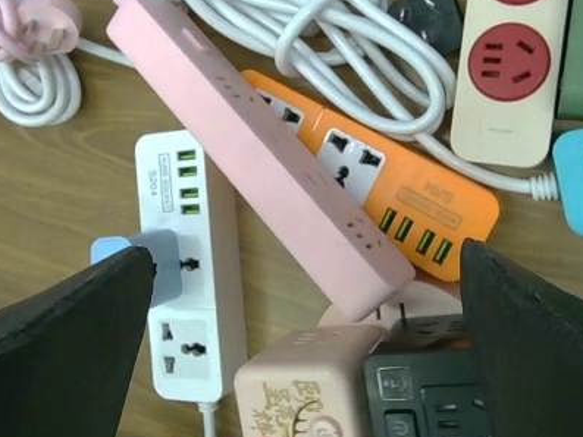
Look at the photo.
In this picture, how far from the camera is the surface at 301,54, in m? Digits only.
0.293
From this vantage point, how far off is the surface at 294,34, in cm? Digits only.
27.1
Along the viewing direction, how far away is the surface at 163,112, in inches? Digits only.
14.7
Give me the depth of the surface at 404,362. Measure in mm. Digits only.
230
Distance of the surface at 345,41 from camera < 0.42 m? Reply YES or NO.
YES
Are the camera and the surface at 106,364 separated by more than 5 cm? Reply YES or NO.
YES
